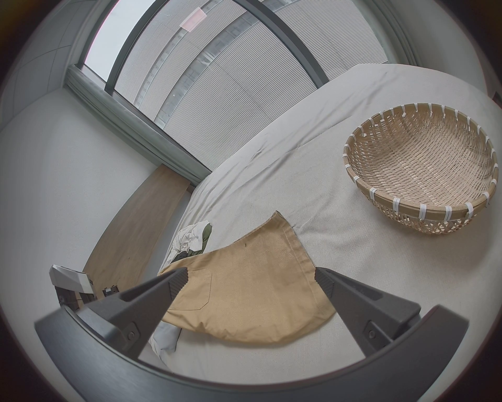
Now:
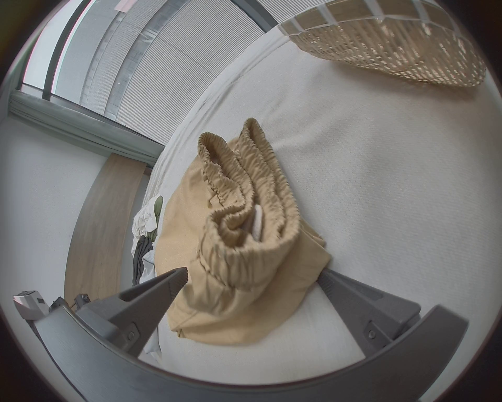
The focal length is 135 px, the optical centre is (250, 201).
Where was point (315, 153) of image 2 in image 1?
[341, 252]
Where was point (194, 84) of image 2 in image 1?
[248, 124]
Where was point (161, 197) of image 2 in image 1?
[210, 225]
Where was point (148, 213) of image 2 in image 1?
[194, 235]
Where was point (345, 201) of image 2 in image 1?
hidden
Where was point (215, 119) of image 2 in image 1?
[274, 181]
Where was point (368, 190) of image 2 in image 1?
[359, 280]
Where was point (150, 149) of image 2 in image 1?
[197, 170]
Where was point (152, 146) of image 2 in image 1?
[200, 168]
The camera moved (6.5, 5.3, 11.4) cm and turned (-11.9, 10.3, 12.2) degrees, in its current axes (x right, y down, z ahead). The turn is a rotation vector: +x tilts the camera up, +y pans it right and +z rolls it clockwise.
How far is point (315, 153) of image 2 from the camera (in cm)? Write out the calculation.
Same point in image 1: (341, 252)
Lens distortion: too large to triangulate
Depth by eye ≈ 10.5 cm
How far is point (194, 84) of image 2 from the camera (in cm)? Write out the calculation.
Same point in image 1: (248, 124)
Lens distortion: too large to triangulate
Depth by eye ≈ 82.4 cm
